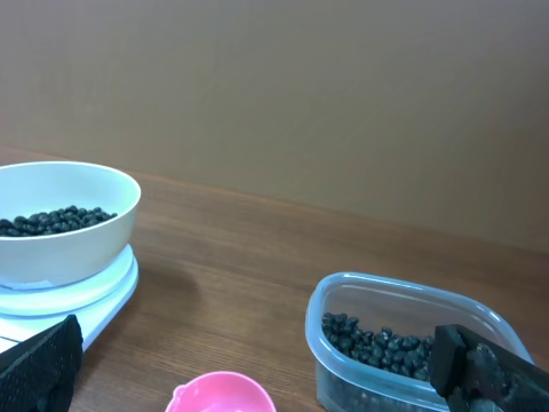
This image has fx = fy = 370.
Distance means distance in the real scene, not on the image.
Point x=77, y=334 and point x=501, y=245: distance?
Roughly 647 millimetres in a straight line.
Point x=511, y=47 and point x=303, y=298: distance?
Roughly 417 millimetres in a straight line.
Point x=205, y=20 and point x=32, y=271: distance?
Roughly 426 millimetres in a straight line.
When you look at this photo, can you tell me which of the two, point x=32, y=271 or point x=205, y=20, is positioned farther away from the camera that took it?
It's point x=205, y=20.
Please determine whether point x=303, y=298 is closer to the camera than point x=437, y=37. (Y/N)
Y
Measure how much further back point x=511, y=47 is relative to point x=77, y=334.
It's 392 millimetres deeper.
Estimate the distance from the camera to point x=501, y=245.
About 593 millimetres from the camera.
